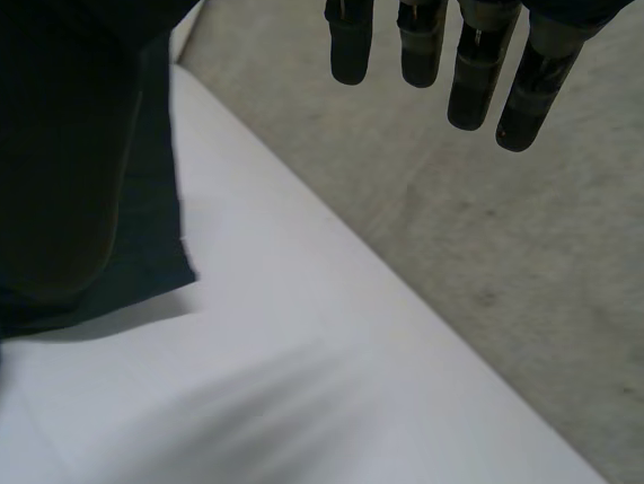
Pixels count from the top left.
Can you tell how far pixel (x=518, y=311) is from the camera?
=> 61.2 cm
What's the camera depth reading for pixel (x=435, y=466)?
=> 39.4 cm
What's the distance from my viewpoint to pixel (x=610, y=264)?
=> 54.9 cm
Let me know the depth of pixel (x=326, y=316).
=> 48.7 cm
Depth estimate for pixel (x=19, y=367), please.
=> 26.5 cm
